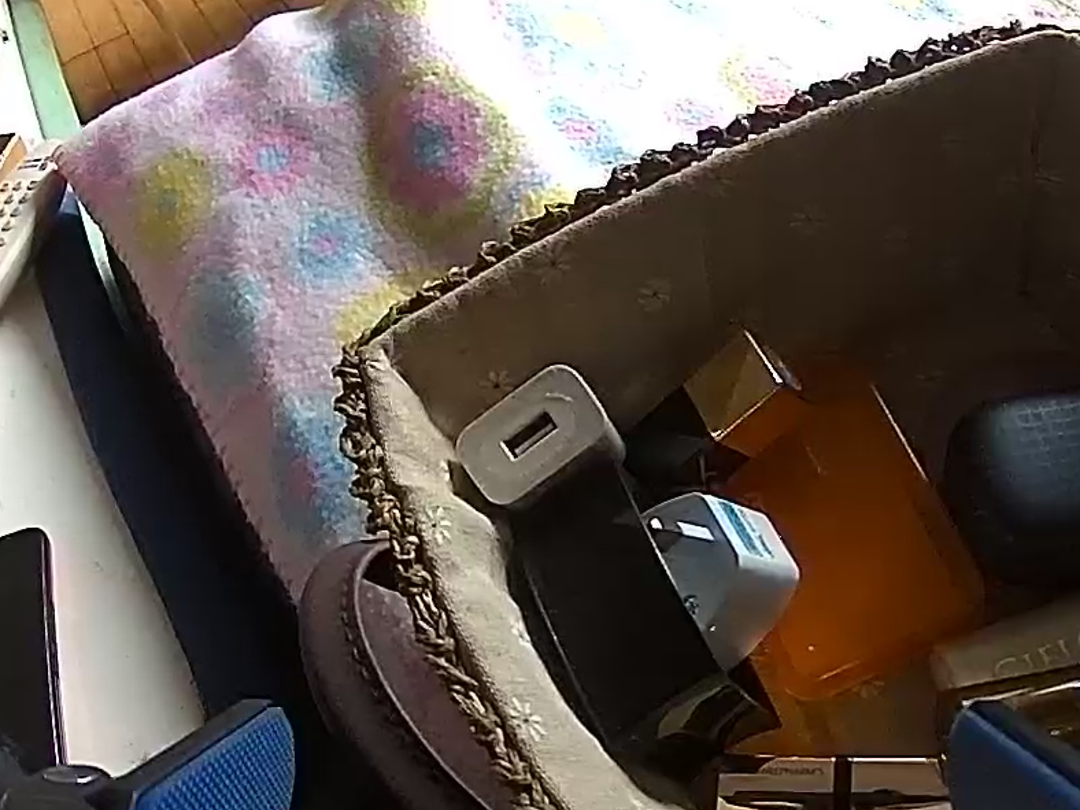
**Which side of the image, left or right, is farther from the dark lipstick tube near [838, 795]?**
left

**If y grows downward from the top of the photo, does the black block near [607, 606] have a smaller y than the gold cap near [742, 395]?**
no

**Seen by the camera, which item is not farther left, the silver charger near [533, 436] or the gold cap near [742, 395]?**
the gold cap

